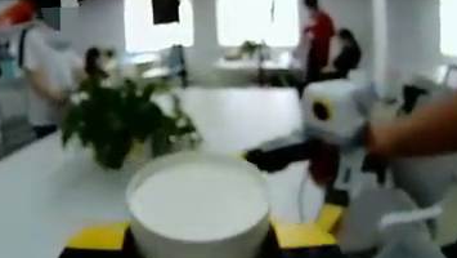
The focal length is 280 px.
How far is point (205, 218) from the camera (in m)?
0.083
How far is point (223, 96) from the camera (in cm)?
180.5
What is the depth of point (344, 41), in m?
2.505
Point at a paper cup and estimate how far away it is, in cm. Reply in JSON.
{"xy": [197, 203], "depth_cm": 8.9}
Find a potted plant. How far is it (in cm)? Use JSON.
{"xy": [117, 119], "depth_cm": 68.8}
